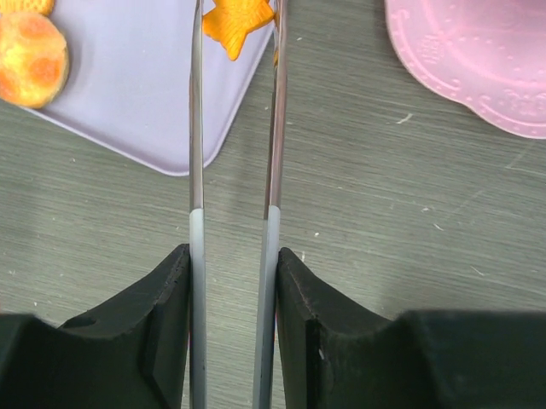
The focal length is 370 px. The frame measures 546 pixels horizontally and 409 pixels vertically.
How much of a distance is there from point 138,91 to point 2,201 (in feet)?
0.496

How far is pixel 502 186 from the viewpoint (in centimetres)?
30.2

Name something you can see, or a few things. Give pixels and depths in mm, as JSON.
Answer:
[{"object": "round orange cake", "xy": [24, 55], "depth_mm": 244}]

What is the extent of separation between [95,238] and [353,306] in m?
0.269

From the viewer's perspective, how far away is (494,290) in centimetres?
31.0

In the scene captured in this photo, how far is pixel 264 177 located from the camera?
0.297 metres

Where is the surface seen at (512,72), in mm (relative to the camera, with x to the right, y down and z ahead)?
(176, -97, 289)

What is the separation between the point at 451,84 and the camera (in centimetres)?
27.8

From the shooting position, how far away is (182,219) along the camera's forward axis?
0.978 feet

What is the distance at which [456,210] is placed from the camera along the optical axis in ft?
0.993

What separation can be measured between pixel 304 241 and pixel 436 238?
0.104m

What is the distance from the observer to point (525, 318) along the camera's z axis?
0.119 feet

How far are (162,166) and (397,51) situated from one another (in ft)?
0.628

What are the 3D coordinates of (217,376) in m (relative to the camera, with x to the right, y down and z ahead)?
(-0.049, 0.149, 0.313)

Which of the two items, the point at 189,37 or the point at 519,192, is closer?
the point at 189,37

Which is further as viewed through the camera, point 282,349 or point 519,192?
point 519,192

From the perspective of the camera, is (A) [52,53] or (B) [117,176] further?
(B) [117,176]

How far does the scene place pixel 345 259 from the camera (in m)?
0.305
